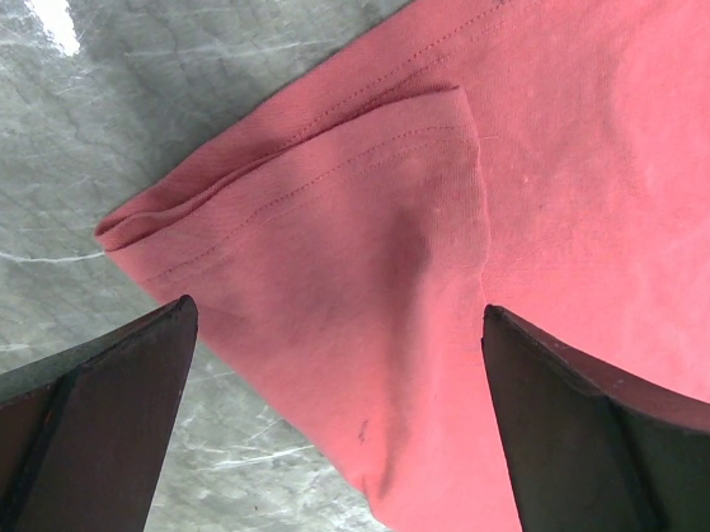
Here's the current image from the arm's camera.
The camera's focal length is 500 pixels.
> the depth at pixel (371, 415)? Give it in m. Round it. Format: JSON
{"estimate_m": 0.26}
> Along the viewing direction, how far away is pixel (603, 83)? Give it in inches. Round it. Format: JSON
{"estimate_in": 7}
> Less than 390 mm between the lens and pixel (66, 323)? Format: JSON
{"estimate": true}
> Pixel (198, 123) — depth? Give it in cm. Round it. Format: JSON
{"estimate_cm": 16}
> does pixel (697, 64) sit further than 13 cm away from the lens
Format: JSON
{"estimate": true}
